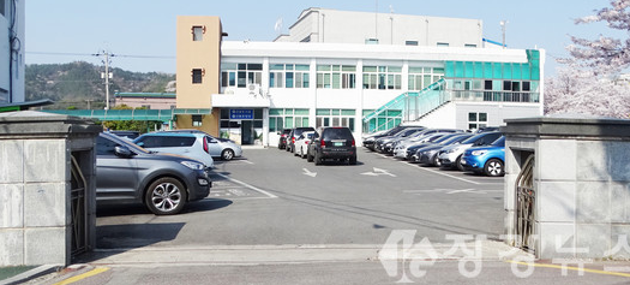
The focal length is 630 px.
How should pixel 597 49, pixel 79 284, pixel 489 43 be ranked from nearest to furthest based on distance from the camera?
pixel 79 284, pixel 597 49, pixel 489 43

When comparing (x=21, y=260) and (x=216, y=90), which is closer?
(x=21, y=260)

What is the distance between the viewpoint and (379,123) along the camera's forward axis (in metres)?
51.3

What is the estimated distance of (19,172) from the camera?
7.77m

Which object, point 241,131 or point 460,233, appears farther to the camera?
point 241,131

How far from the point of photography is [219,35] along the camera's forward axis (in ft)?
161

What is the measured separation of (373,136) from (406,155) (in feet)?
35.6

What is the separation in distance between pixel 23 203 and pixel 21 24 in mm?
21115

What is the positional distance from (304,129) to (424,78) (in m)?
17.5

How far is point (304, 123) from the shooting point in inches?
2018

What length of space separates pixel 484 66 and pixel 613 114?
24.8 metres

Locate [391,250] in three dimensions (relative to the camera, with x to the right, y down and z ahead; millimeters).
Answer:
(1089, 1533, 9048)

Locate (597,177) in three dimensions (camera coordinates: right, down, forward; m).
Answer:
(3.70, 0.46, 8.42)

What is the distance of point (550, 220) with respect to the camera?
840 centimetres

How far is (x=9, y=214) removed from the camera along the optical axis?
7794 mm

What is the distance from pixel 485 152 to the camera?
2251cm

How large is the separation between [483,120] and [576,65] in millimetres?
19194

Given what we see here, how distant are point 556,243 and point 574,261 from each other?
309mm

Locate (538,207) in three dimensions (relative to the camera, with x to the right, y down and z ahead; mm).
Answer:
(2956, 858, 8486)

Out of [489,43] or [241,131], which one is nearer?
[241,131]

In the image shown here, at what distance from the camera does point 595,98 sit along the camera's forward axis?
29.5m

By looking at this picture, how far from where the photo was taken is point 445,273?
7488 mm

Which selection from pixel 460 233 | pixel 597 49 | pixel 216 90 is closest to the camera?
pixel 460 233
